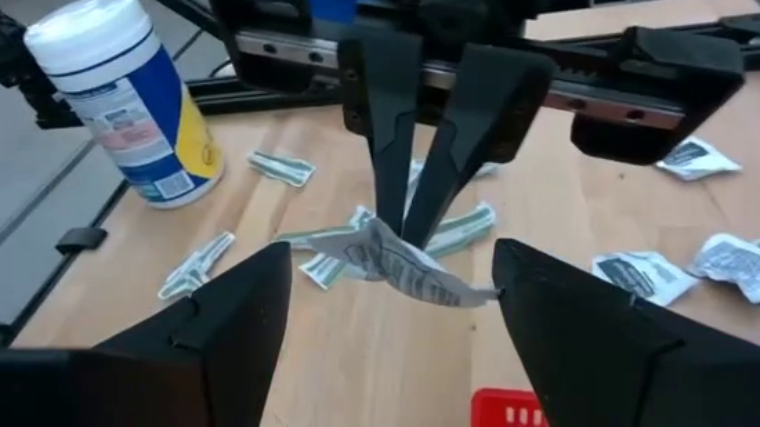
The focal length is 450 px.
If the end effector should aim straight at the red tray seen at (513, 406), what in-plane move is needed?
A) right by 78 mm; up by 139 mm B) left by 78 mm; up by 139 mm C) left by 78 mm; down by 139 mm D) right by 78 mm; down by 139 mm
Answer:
D
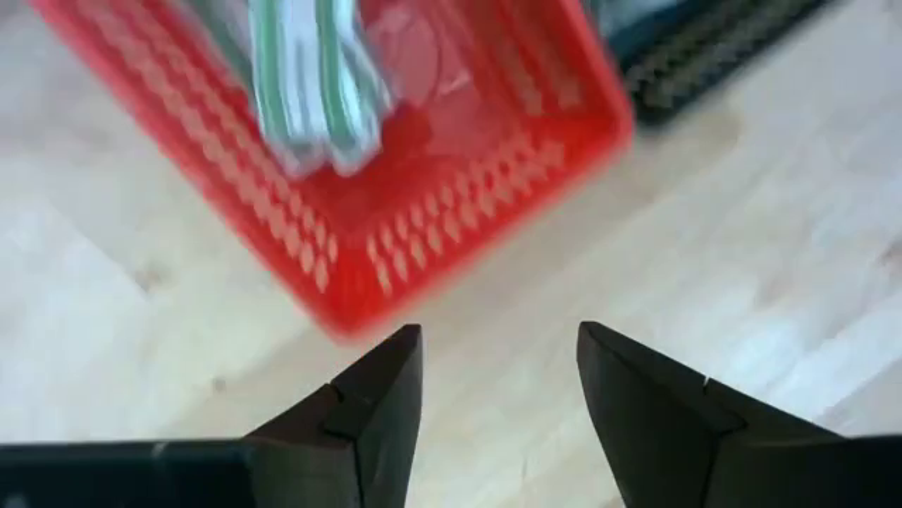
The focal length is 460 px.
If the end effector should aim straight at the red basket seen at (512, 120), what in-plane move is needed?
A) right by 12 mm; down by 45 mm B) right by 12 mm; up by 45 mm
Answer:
B
